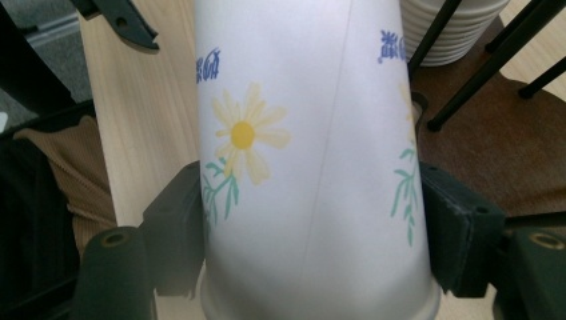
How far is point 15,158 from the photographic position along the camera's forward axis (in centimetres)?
28.2

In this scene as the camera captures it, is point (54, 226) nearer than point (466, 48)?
No

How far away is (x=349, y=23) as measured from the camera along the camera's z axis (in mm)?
51

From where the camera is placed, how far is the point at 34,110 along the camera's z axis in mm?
430

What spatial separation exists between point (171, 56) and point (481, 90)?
21.8 cm

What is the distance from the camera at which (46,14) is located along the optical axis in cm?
111.9

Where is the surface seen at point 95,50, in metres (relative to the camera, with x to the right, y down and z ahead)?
(-0.147, -0.086, 0.227)

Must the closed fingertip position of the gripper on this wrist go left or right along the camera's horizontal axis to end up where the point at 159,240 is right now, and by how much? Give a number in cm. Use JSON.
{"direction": "left", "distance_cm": 3.4}

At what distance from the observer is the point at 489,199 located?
0.16m

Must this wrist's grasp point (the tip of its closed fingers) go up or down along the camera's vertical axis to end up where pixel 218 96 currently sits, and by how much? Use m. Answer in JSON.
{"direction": "up", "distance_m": 0.019}

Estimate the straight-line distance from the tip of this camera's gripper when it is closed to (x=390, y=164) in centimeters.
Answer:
6.0

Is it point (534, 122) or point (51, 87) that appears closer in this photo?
point (534, 122)

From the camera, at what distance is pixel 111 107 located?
0.21 meters

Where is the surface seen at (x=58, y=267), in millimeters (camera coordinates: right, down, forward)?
(-173, 83, 222)

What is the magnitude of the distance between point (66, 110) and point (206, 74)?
0.43 meters

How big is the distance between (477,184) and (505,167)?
2.1 centimetres

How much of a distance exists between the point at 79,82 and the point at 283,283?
1.23m

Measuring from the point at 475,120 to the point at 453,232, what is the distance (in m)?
0.15

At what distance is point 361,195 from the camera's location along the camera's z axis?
0.169 feet

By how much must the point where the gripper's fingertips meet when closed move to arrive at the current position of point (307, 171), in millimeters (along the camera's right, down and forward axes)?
(-4, -5, -62)

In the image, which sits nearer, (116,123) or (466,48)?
(466,48)

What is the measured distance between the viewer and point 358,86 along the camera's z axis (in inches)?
2.04

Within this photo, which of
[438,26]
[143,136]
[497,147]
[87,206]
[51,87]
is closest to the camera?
[438,26]

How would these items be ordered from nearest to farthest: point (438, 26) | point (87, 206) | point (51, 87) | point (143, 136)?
1. point (438, 26)
2. point (143, 136)
3. point (87, 206)
4. point (51, 87)

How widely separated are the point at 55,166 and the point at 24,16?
127.3cm

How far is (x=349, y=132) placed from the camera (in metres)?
0.05

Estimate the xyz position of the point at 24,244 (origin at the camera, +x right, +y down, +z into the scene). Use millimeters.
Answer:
(-204, 67, 228)
